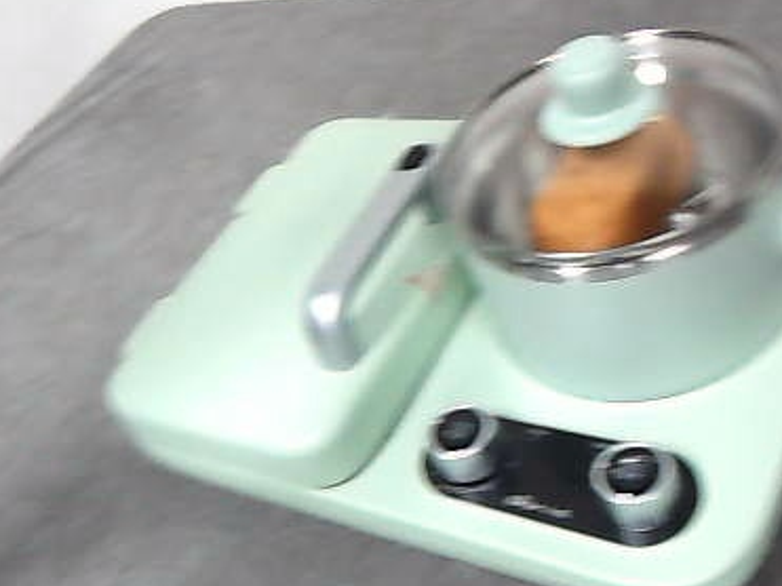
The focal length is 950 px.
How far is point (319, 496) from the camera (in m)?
0.47
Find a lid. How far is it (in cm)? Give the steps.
Pixel: (724, 89)
Opposite edges: (561, 50), (676, 256)
Size in pixels = sqrt((676 - 561)^2 + (256 - 50)^2) = 236 px
Real size: about 10.1 cm
Distance = focal length * real size / size in pixels = 950 * 10.1 / 236 = 40.7 cm
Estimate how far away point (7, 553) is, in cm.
59.0
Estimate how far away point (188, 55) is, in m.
0.97
